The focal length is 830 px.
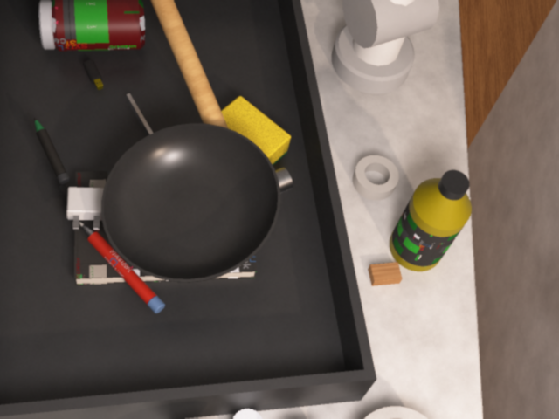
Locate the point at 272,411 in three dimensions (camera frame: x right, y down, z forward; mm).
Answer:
(-8, 215, 883)

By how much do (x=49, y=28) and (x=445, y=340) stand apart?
608 mm

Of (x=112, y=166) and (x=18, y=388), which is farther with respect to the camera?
(x=112, y=166)

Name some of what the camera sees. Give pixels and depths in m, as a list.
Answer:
- bowl (190,202): 0.938 m
- block (384,273): 0.967 m
- marker (123,270): 0.903 m

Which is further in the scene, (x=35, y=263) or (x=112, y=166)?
(x=112, y=166)

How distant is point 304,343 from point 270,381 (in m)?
0.109

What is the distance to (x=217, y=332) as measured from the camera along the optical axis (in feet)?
3.004

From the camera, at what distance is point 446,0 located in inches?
47.88

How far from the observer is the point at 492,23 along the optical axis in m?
2.398

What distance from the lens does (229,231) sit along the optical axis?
0.920 m

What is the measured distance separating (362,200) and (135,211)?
283 mm

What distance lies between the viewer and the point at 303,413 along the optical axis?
88.7cm

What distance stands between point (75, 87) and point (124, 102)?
0.065 metres

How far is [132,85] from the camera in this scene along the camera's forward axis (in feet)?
3.486

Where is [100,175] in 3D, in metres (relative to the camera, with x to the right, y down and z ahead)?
(-0.211, -0.039, 0.972)

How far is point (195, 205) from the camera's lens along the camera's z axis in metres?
0.937

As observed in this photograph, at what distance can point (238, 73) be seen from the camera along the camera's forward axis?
3.593 ft
